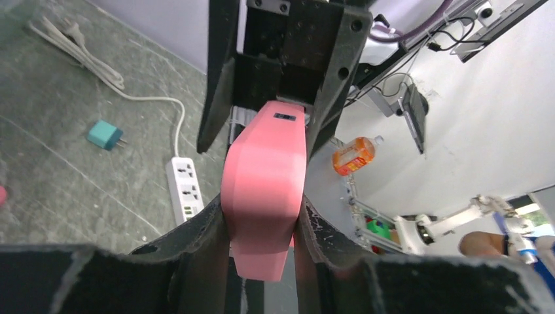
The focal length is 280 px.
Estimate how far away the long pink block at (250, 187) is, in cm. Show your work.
Physical size ≈ 3.0 cm
Opposite edges: (222, 183), (301, 195)
Apparent size = √((301 - 222)² + (195 - 183)²) = 80 px
Distance = focal length × physical size / apparent size = 280 × 3.0 / 80 = 10.5 cm
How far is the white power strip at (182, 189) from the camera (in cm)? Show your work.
Physical size ≈ 5.7 cm
Opposite edges: (170, 192), (199, 186)
Apparent size = √((199 - 170)² + (192 - 186)²) = 30 px
Distance = focal length × physical size / apparent size = 280 × 5.7 / 30 = 53.2 cm
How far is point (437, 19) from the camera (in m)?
0.75
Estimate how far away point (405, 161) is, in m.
1.70
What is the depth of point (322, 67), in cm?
21.8
